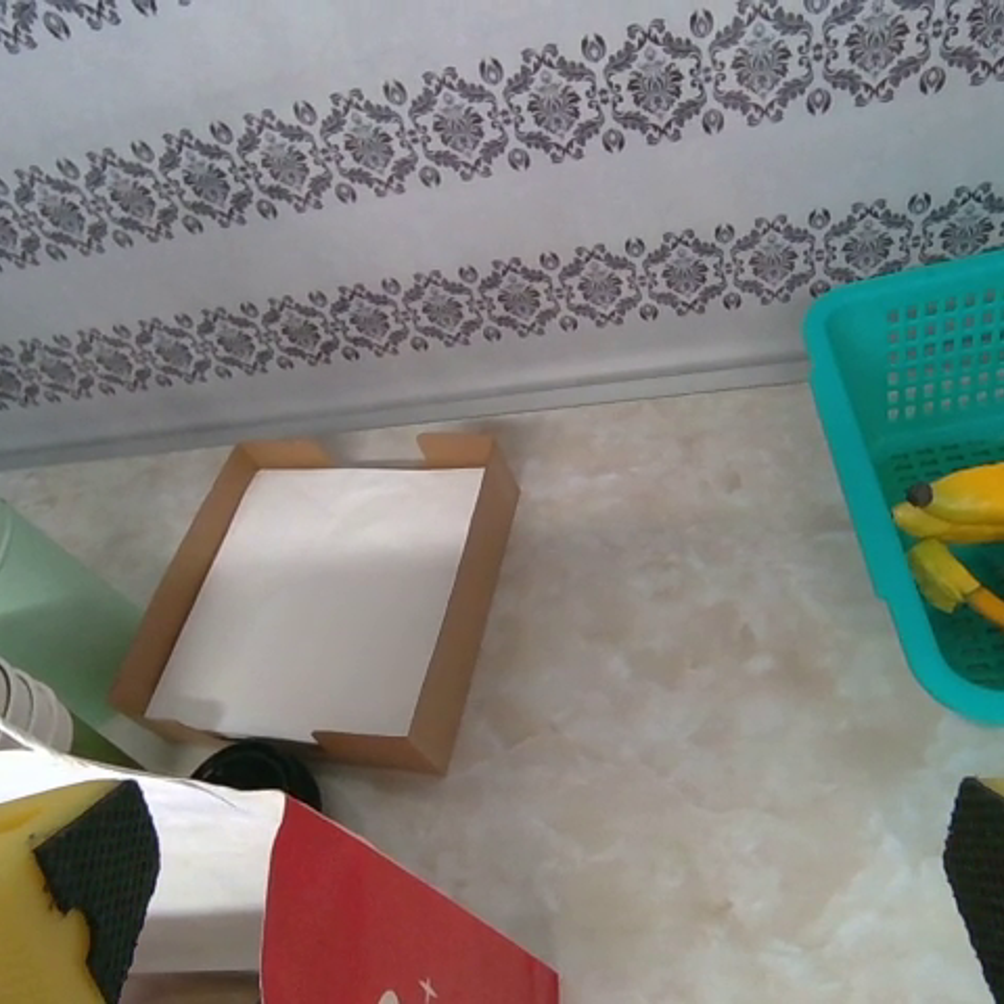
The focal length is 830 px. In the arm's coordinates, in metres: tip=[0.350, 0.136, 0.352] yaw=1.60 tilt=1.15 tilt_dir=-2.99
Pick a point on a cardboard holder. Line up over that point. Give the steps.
Cardboard holder: at (419, 751)
Where the gripper would land: below the image
Error right in the image ~ -0.154 m
Error up in the image ~ 0.148 m
Image right, in the arm's axes = (cos(yaw), sin(yaw)) = (cos(1.60), sin(1.60)) = (-0.029, 1.000)
Image up, in the arm's axes = (-sin(yaw), cos(yaw)) = (-1.000, -0.029)
Move = error right * image right + error up * image up = -0.154 * (-0.029, 1.000) + 0.148 * (-1.000, -0.029) = (-0.144, -0.158) m
New position = tip + move = (0.350, 0.136) + (-0.144, -0.158) = (0.206, -0.022) m
Distance to move = sqrt((-0.144)**2 + (-0.158)**2) = 0.214 m
Lined up already (within 0.02 m)? 0.214 >= 0.02, so no
